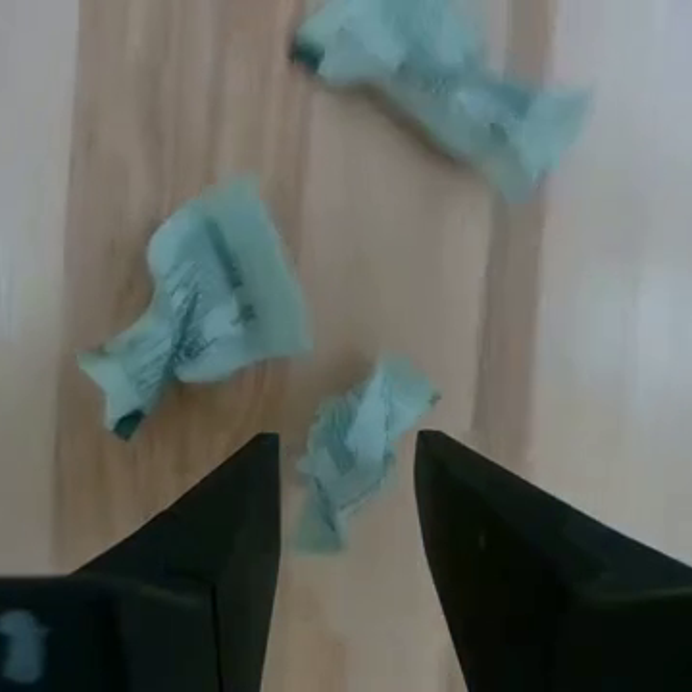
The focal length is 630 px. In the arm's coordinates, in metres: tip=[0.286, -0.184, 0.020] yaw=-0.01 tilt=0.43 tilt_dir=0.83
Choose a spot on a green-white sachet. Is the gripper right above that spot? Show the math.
Green-white sachet: pixel (223, 320)
Spot straight below the gripper: (329, 447)
Offset right in the picture ≈ -0.021 m
Offset up in the picture ≈ 0.025 m
Picture right, in the arm's axes = (cos(yaw), sin(yaw)) = (cos(-0.01), sin(-0.01)) = (1.000, -0.010)
Picture up, in the arm's axes = (-sin(yaw), cos(yaw)) = (0.010, 1.000)
Move = offset right * picture right + offset up * picture up = -0.021 * (1.000, -0.010) + 0.025 * (0.010, 1.000) = (-0.021, 0.025) m
Target = tip + move = (0.286, -0.184) + (-0.021, 0.025) = (0.265, -0.159) m
Length of the move = sqrt((-0.021)^2 + 0.025^2) = 0.033 m
Lined up (within 0.02 m)? 0.033 >= 0.02, so no
